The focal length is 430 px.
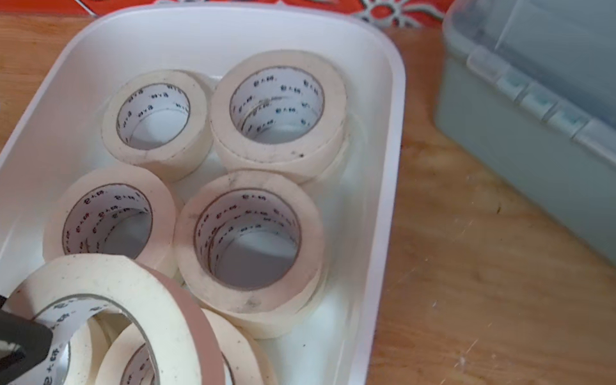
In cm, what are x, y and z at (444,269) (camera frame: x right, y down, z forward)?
(10.6, 6.2, 40.0)

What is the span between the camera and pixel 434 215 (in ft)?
1.398

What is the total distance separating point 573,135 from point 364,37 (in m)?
0.168

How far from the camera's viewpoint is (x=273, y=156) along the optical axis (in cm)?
36.3

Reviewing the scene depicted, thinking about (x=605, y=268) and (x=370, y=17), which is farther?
(x=370, y=17)

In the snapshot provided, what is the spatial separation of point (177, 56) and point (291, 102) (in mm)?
138

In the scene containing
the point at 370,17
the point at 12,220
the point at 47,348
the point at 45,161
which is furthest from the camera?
the point at 370,17

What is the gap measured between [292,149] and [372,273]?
12.2 centimetres

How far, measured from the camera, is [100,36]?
1.393 feet

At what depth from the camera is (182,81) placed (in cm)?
45.1

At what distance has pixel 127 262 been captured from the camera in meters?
0.192

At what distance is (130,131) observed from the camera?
0.449 m

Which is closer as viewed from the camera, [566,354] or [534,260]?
[566,354]

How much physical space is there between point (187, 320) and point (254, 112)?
0.282 m

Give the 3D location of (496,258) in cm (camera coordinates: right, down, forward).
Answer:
(14.5, 5.4, 40.7)

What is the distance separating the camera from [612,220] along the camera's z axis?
36.6 cm

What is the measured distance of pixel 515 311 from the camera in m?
0.385

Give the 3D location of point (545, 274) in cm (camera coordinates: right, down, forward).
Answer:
(17.7, 6.4, 40.1)

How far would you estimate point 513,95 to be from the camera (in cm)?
34.4

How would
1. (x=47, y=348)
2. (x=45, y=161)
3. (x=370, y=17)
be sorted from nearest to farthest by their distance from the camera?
(x=47, y=348) < (x=45, y=161) < (x=370, y=17)

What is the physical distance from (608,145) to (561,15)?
0.079m

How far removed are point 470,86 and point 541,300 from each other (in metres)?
0.164

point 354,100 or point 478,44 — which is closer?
point 478,44
